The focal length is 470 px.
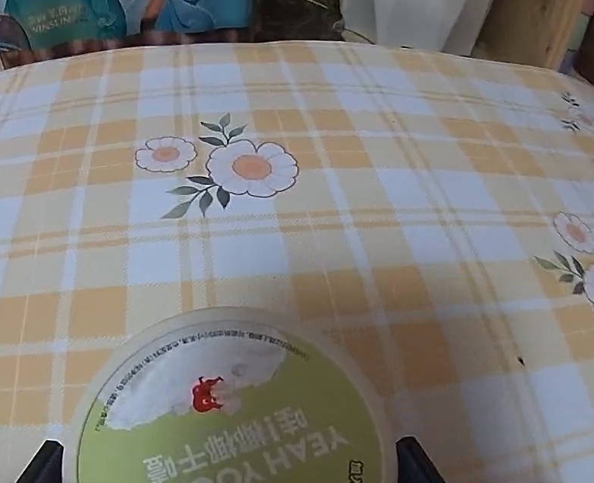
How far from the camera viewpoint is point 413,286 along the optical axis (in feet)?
0.550

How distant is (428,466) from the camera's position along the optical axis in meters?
0.096

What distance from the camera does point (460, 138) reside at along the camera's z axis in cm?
24.1

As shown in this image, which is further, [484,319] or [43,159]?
[43,159]

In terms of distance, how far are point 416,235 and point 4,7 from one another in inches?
11.97

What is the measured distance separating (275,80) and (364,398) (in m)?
0.197

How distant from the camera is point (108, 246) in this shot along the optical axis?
163 mm

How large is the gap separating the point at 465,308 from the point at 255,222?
85 mm

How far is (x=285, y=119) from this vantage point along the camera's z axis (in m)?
0.229

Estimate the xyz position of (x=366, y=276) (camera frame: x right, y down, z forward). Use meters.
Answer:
(0.025, 0.012, 0.167)

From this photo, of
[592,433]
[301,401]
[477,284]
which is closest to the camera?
[301,401]

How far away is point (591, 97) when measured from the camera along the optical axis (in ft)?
1.111

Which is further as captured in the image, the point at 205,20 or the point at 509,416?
the point at 205,20

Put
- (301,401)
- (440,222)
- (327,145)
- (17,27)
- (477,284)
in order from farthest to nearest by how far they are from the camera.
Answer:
(17,27) → (327,145) → (440,222) → (477,284) → (301,401)

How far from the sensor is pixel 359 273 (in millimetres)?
168

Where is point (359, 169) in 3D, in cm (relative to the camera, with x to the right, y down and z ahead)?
(2.8, -3.3, 20.9)

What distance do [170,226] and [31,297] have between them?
5.8 centimetres

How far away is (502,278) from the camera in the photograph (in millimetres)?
177

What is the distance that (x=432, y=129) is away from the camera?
0.797 feet

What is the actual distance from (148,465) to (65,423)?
45mm

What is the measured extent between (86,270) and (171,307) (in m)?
0.036

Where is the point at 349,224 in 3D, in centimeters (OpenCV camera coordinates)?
(2.0, -0.7, 18.4)
